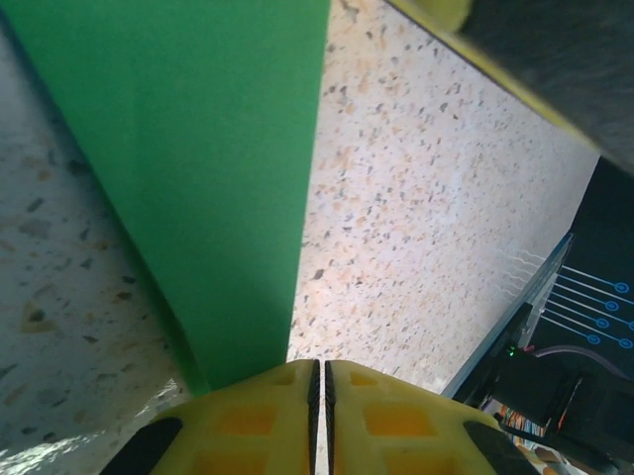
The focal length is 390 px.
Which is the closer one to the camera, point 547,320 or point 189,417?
point 189,417

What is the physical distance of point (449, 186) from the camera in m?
0.158

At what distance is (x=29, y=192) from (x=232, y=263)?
32mm

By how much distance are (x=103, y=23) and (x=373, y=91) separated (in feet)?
0.217

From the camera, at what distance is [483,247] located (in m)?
0.235

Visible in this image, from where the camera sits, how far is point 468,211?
18.8cm

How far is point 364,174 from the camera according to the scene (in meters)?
0.109

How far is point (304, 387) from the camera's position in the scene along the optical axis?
74 millimetres

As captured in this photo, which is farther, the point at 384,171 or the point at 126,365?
the point at 384,171

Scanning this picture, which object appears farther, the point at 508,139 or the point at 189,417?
the point at 508,139

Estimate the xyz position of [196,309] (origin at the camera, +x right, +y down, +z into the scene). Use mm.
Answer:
(-22, 13, 72)

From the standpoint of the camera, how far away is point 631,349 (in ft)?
2.012

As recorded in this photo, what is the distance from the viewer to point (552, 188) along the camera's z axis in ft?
1.093

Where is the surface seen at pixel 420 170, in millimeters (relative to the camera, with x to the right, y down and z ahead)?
(36, -23, 133)

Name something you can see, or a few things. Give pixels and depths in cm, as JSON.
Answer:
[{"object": "paper", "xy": [217, 178], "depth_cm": 6.1}]

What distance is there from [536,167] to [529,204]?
0.038 metres

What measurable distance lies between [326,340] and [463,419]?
7.0cm

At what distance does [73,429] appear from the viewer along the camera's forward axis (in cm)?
7.0
